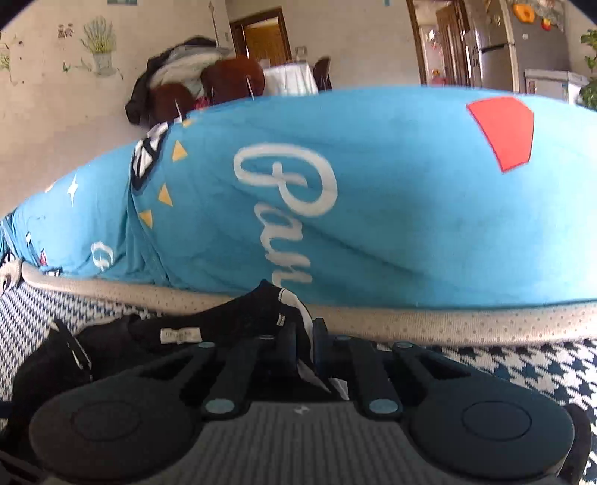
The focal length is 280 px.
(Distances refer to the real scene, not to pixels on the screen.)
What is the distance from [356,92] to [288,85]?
5.186 feet

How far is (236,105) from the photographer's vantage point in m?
0.221

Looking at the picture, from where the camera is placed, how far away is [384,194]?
0.186m

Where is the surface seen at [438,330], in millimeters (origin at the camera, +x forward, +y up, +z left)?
(181, -52, -100)

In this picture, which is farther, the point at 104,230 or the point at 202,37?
the point at 202,37

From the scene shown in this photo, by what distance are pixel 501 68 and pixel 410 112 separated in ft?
6.972

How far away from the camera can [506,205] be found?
0.518 ft

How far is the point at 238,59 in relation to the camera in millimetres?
1135

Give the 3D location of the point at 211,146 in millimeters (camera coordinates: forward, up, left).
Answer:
(219, 98, 78)

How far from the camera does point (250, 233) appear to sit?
0.751 feet

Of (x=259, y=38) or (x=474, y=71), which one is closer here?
(x=474, y=71)

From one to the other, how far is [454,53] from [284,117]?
4.478 m

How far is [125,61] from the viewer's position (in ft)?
3.805

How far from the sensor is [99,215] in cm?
29.6

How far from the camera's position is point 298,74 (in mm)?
1429

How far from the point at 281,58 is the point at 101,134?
3129 millimetres

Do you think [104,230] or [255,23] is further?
[255,23]
